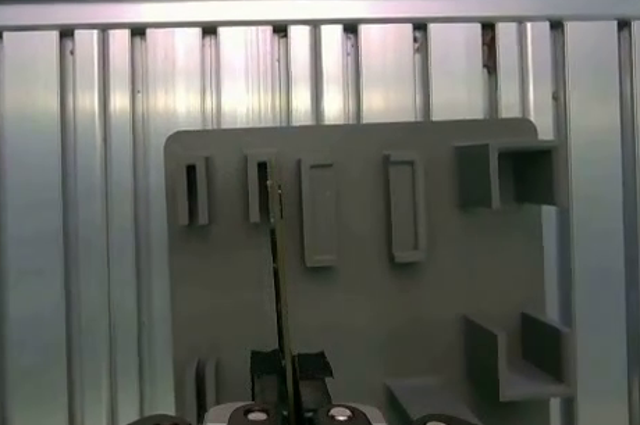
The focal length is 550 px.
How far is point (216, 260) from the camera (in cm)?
29.8
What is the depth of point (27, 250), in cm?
30.6
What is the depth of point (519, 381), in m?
0.275
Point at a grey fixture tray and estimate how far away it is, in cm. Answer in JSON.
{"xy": [413, 225], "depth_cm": 29.3}
